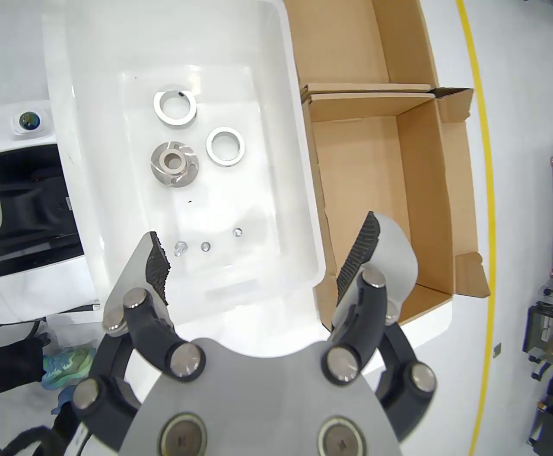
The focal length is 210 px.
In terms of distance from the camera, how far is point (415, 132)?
316mm

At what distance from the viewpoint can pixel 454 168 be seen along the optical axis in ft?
1.405

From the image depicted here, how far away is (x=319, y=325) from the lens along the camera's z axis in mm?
331

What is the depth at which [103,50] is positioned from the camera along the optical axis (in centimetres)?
22.1

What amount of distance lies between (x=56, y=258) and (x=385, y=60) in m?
0.878

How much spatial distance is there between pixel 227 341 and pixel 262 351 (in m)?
0.057

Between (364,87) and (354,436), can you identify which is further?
(364,87)

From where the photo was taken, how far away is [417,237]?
354mm

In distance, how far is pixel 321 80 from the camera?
30.2 centimetres

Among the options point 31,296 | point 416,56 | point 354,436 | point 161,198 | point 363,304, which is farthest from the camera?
point 31,296

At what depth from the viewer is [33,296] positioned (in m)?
0.523

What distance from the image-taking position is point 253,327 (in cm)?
30.7

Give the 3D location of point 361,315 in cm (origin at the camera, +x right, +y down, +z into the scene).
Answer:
(3.4, 3.2, 7.0)

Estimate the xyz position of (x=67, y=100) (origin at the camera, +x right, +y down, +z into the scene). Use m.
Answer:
(-0.231, -0.145, 0.230)

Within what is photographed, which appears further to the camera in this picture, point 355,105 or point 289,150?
point 355,105

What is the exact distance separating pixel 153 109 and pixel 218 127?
81 millimetres

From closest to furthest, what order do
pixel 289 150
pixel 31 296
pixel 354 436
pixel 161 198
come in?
pixel 354 436 < pixel 289 150 < pixel 161 198 < pixel 31 296

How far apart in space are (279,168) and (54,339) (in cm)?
119.4

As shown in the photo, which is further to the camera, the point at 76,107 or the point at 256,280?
the point at 256,280

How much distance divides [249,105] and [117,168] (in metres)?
0.186

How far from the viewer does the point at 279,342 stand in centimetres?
31.7

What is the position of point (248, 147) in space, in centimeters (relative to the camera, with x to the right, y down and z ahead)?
(-2.3, -10.4, 28.5)

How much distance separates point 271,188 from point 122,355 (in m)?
0.250
